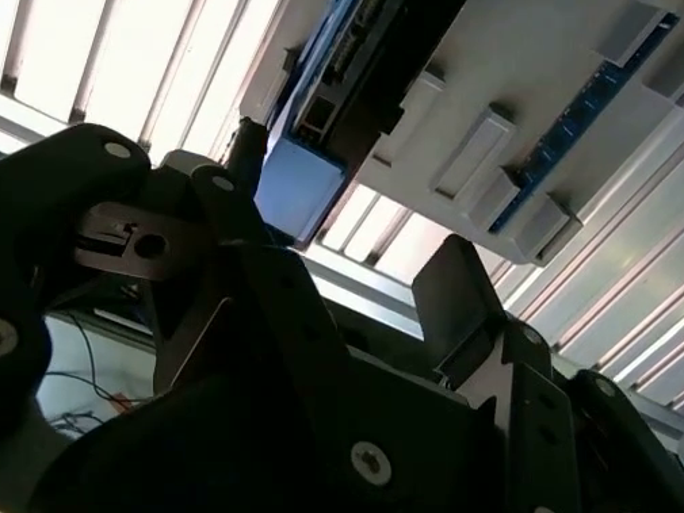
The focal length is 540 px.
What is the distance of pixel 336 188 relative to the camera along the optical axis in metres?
0.15

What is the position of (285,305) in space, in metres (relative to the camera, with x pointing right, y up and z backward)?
(-0.009, -0.007, -0.080)

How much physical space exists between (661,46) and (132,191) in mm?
289

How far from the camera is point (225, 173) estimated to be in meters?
0.11

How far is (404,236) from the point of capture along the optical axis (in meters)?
0.34

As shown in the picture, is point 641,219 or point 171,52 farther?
point 641,219

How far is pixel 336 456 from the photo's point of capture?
0.208ft

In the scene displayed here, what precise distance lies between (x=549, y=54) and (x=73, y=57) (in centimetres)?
25.3

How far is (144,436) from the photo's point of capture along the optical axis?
0.06 metres

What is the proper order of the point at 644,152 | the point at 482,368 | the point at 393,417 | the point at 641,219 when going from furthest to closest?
the point at 641,219
the point at 644,152
the point at 482,368
the point at 393,417

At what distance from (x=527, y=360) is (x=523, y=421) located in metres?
0.03

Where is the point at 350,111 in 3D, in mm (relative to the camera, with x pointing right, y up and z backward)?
(2, 39, -144)

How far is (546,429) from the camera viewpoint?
0.09m

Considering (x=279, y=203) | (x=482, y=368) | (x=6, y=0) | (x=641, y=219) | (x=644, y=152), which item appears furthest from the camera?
(x=641, y=219)

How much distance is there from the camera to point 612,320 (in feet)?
1.26

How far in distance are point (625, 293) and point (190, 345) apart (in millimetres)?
353

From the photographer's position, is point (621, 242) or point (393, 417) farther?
point (621, 242)

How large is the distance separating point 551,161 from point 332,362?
0.25 m

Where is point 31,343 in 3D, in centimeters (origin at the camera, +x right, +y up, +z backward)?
(-3.6, -1.0, -6.1)

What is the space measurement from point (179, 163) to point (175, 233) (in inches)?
0.83

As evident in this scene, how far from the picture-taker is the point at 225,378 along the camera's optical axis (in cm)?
7.4

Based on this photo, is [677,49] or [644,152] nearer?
[677,49]

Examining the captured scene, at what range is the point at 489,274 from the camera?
36.3cm
